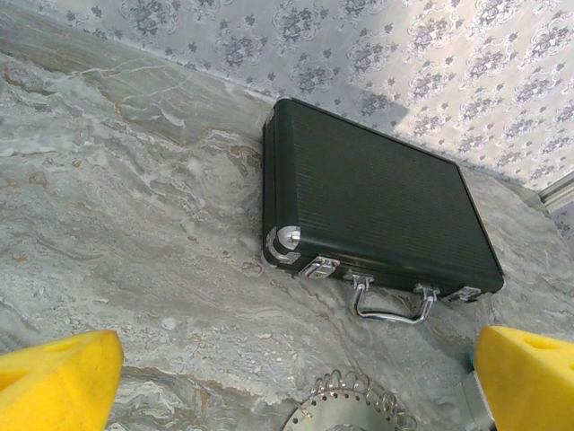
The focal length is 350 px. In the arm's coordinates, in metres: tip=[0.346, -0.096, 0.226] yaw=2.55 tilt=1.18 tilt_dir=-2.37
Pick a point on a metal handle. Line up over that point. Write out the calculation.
Metal handle: pixel (392, 317)
Going straight down, the gripper lands: below the picture
Gap right in the picture: about 0.216 m
Gap up in the picture: about 0.123 m
Picture right, in the arm's axes = (cos(yaw), sin(yaw)) = (cos(2.55), sin(2.55)) = (-0.830, 0.558)
Picture up, in the arm's axes = (-sin(yaw), cos(yaw)) = (-0.558, -0.830)
Move = gap right * picture right + gap up * picture up = 0.216 * (-0.830, 0.558) + 0.123 * (-0.558, -0.830) = (-0.248, 0.018) m
New position = tip + move = (0.346, -0.096) + (-0.248, 0.018) = (0.098, -0.078) m
Length of the move = sqrt((-0.248)^2 + 0.018^2) = 0.249 m
Lined up before the move (within 0.02 m)? 0.249 >= 0.02, so no
